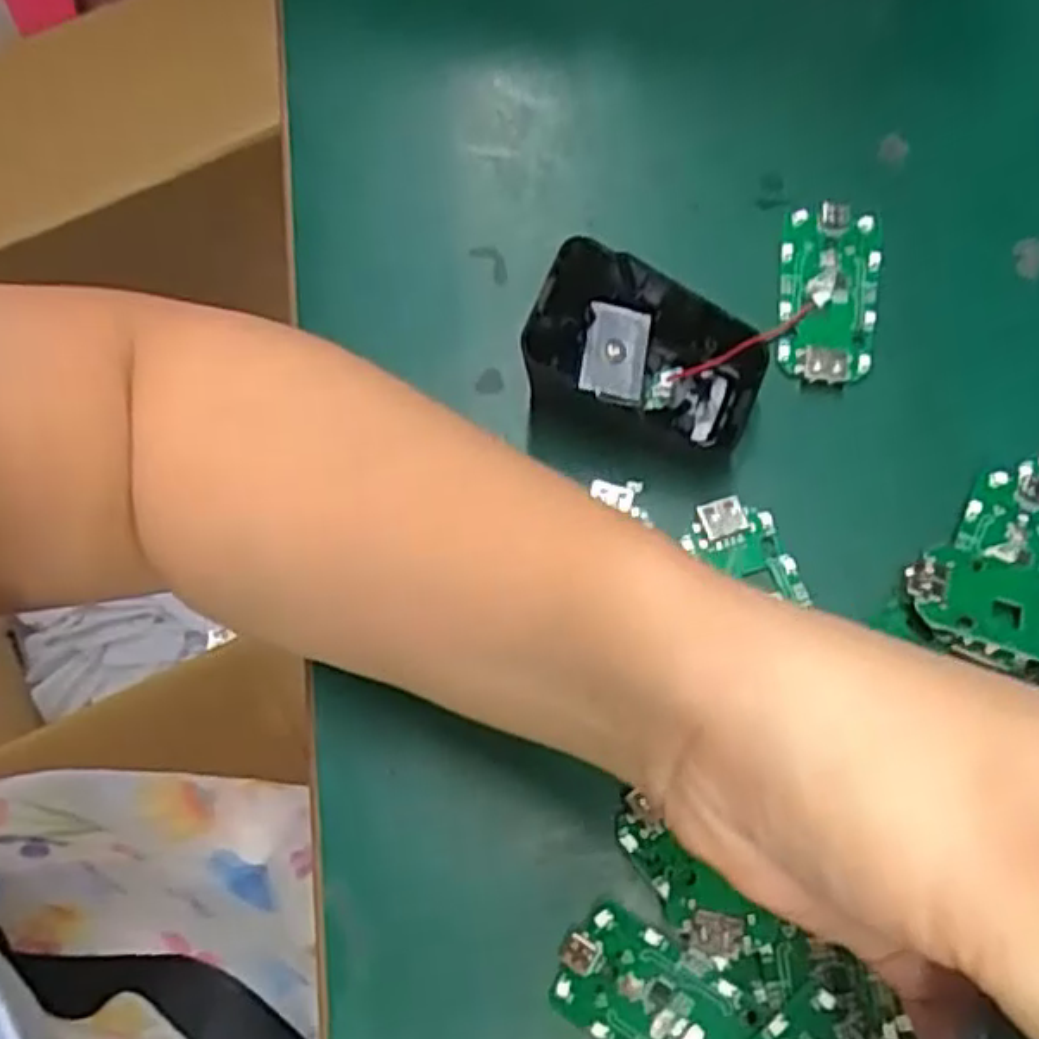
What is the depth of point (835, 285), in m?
0.326
